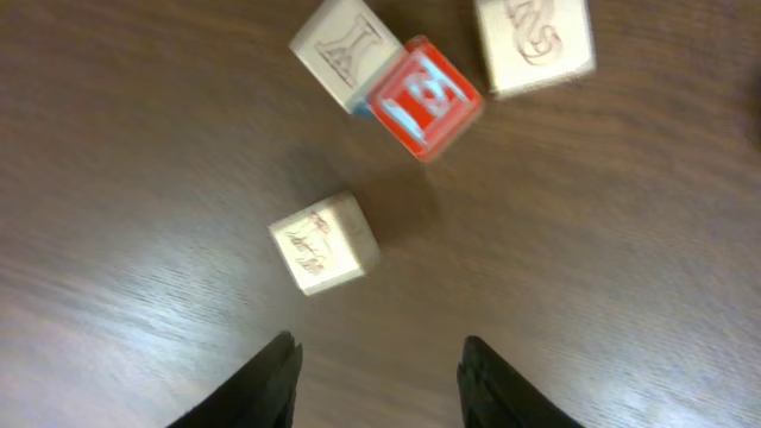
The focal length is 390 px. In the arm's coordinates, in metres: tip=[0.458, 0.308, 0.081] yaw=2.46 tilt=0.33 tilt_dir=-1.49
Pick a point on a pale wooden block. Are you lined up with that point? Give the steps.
Pale wooden block: at (324, 237)
Spot straight below the gripper: (420, 255)
Gap right in the image ≈ -0.036 m
Gap up in the image ≈ 0.014 m
Image right, in the arm's axes = (cos(yaw), sin(yaw)) = (cos(2.46), sin(2.46)) = (-0.777, 0.630)
Image up, in the arm's axes = (-sin(yaw), cos(yaw)) = (-0.630, -0.777)
Move = gap right × image right + gap up × image up = -0.036 × (-0.777, 0.630) + 0.014 × (-0.630, -0.777) = (0.019, -0.034) m
Goal = tip + move = (0.458, 0.308) + (0.019, -0.034) = (0.477, 0.274) m
Length of the move = √(0.019² + (-0.034)²) = 0.039 m
Lined up (within 0.02 m)? 0.039 ≥ 0.02, so no
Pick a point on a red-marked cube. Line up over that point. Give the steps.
Red-marked cube: at (426, 102)
Spot straight below the gripper: (420, 255)
Gap right in the image ≈ 0.003 m
Gap up in the image ≈ 0.064 m
Image right, in the arm's axes = (cos(yaw), sin(yaw)) = (cos(2.46), sin(2.46)) = (-0.777, 0.630)
Image up, in the arm's axes = (-sin(yaw), cos(yaw)) = (-0.630, -0.777)
Move = gap right × image right + gap up × image up = 0.003 × (-0.777, 0.630) + 0.064 × (-0.630, -0.777) = (-0.043, -0.048) m
Goal = tip + move = (0.458, 0.308) + (-0.043, -0.048) = (0.415, 0.260) m
Length of the move = √((-0.043)² + (-0.048)²) = 0.064 m
Lined up already (within 0.02 m)? 0.064 ≥ 0.02, so no
